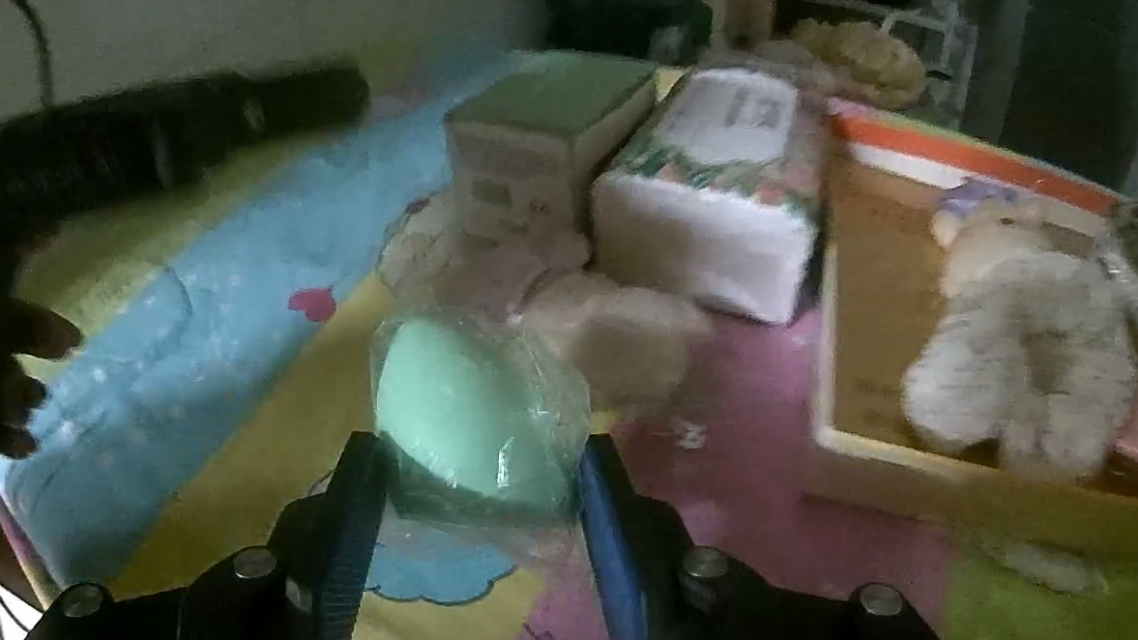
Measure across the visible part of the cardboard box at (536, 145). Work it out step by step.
True size ≈ 7.7 cm
Edge pixels: (450, 154), (628, 136)
Size in the image = √((628 - 450)² + (154 - 136)²) = 179 px
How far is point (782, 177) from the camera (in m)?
0.196
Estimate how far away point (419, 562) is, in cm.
16.6
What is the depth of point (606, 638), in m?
0.141
